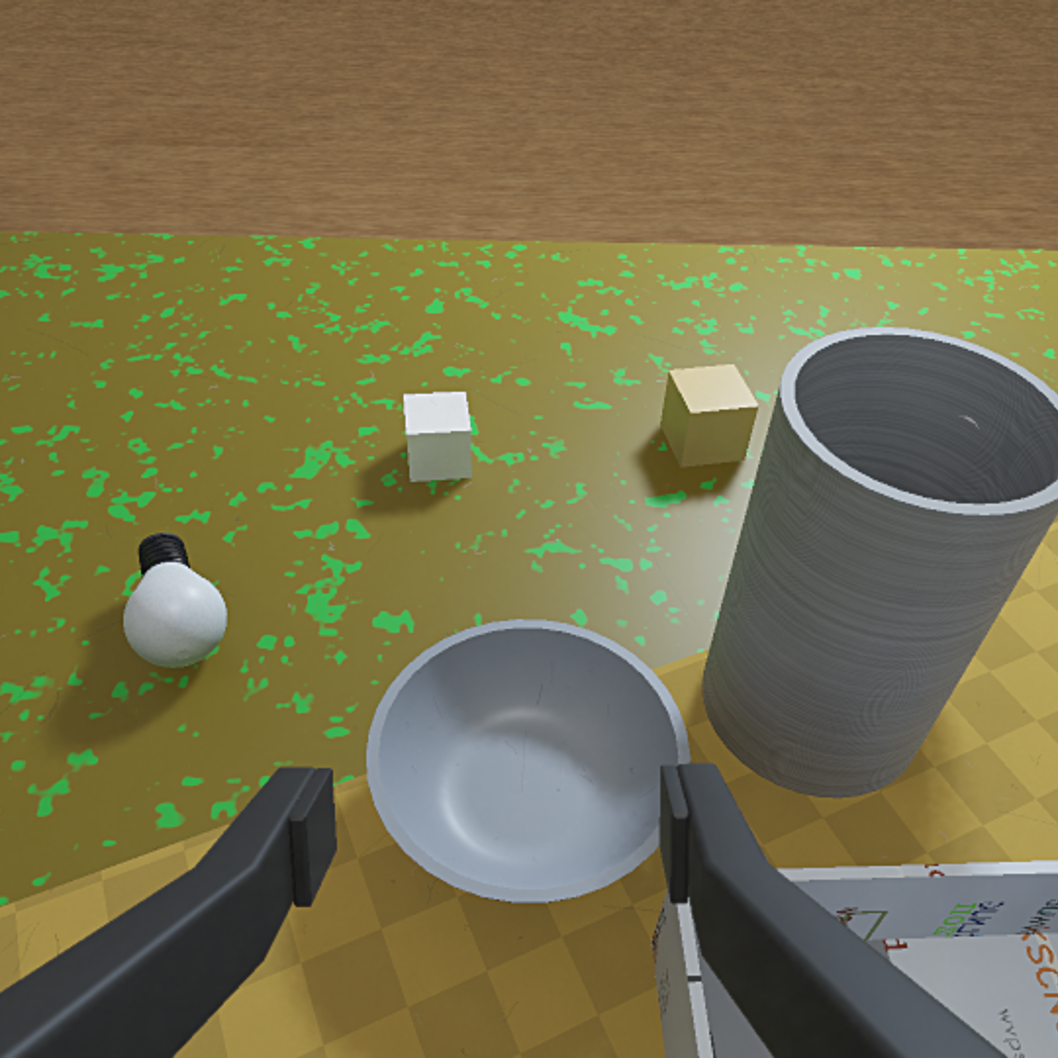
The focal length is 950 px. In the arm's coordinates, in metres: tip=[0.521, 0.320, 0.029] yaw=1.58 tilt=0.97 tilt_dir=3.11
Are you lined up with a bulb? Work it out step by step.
Bulb: at (173, 606)
Going straight down, the gripper lands at: (493, 1053)
Offset right in the picture ≈ -0.094 m
Offset up in the picture ≈ 0.105 m
Picture right, in the arm's axes = (cos(yaw), sin(yaw)) = (cos(1.58), sin(1.58)) = (-0.009, 1.000)
Picture up, in the arm's axes = (-sin(yaw), cos(yaw)) = (-1.000, -0.009)
Move = offset right * picture right + offset up * picture up = -0.094 * (-0.009, 1.000) + 0.105 * (-1.000, -0.009) = (-0.104, -0.095) m
New position = tip + move = (0.521, 0.320) + (-0.104, -0.095) = (0.417, 0.225) m
Length of the move = sqrt((-0.104)^2 + (-0.095)^2) = 0.141 m
Lined up (within 0.02 m)? 0.141 >= 0.02, so no
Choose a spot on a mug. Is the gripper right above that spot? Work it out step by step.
Mug: at (872, 561)
Going straight down, the gripper lands at: (493, 1053)
Offset right in the picture ≈ 0.076 m
Offset up in the picture ≈ 0.068 m
Picture right, in the arm's axes = (cos(yaw), sin(yaw)) = (cos(1.58), sin(1.58)) = (-0.009, 1.000)
Picture up, in the arm's axes = (-sin(yaw), cos(yaw)) = (-1.000, -0.009)
Move = offset right * picture right + offset up * picture up = 0.076 * (-0.009, 1.000) + 0.068 * (-1.000, -0.009) = (-0.069, 0.075) m
New position = tip + move = (0.521, 0.320) + (-0.069, 0.075) = (0.452, 0.395) m
Length of the move = sqrt((-0.069)^2 + 0.075^2) = 0.102 m
Lined up (within 0.02 m)? 0.102 >= 0.02, so no
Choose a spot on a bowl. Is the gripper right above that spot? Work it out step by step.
Bowl: at (524, 761)
Going straight down, the gripper lands at: (493, 1053)
Offset right in the picture ≈ 0.005 m
Offset up in the picture ≈ 0.071 m
Picture right, in the arm's axes = (cos(yaw), sin(yaw)) = (cos(1.58), sin(1.58)) = (-0.009, 1.000)
Picture up, in the arm's axes = (-sin(yaw), cos(yaw)) = (-1.000, -0.009)
Move = offset right * picture right + offset up * picture up = 0.005 * (-0.009, 1.000) + 0.071 * (-1.000, -0.009) = (-0.071, 0.004) m
New position = tip + move = (0.521, 0.320) + (-0.071, 0.004) = (0.450, 0.324) m
Length of the move = sqrt((-0.071)^2 + 0.004^2) = 0.071 m
Lined up (within 0.02 m)? 0.071 >= 0.02, so no
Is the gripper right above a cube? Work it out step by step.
Cube: at (437, 435)
Going straight down, the gripper lands at: (493, 1053)
Offset right in the picture ≈ -0.028 m
Offset up in the picture ≈ 0.190 m
Picture right, in the arm's axes = (cos(yaw), sin(yaw)) = (cos(1.58), sin(1.58)) = (-0.009, 1.000)
Picture up, in the arm's axes = (-sin(yaw), cos(yaw)) = (-1.000, -0.009)
Move = offset right * picture right + offset up * picture up = -0.028 * (-0.009, 1.000) + 0.190 * (-1.000, -0.009) = (-0.190, -0.030) m
New position = tip + move = (0.521, 0.320) + (-0.190, -0.030) = (0.331, 0.290) m
Length of the move = sqrt((-0.190)^2 + (-0.030)^2) = 0.192 m
Lined up (within 0.02 m)? 0.192 >= 0.02, so no
